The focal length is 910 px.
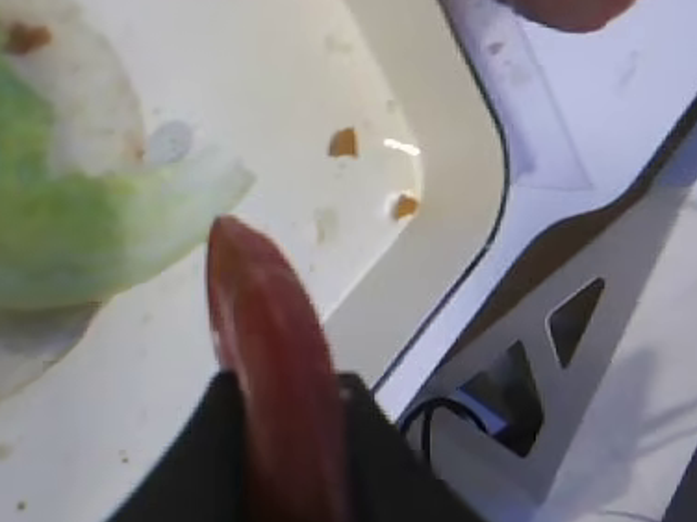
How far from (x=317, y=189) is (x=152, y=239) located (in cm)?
7.2

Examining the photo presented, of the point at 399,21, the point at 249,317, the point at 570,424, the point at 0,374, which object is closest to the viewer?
the point at 249,317

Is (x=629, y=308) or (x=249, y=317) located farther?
(x=629, y=308)

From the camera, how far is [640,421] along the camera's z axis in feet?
1.712

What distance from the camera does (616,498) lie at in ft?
1.786

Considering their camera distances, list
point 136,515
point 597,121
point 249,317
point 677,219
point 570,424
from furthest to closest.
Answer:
1. point 570,424
2. point 677,219
3. point 597,121
4. point 249,317
5. point 136,515

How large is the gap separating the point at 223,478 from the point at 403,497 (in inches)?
0.68

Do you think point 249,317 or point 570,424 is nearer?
point 249,317

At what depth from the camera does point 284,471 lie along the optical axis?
0.089 m

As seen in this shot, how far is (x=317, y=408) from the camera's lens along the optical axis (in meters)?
0.094

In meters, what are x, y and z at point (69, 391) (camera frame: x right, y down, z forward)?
(-0.065, 0.031, 0.211)

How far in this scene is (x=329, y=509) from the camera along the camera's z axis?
87mm

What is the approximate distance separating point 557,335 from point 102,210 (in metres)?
0.369

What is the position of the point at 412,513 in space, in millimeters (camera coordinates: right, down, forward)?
(6, 22, 83)

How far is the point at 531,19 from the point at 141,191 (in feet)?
0.415

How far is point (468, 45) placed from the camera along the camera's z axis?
252mm

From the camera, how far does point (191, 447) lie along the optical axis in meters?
0.095

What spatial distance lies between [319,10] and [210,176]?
0.194 feet

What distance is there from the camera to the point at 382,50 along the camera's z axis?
10.18 inches

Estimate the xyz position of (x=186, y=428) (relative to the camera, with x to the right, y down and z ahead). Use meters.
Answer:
(-0.018, 0.018, 0.099)

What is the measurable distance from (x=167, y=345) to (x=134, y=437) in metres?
0.024

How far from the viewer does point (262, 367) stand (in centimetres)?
9.7

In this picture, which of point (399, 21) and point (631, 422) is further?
point (631, 422)
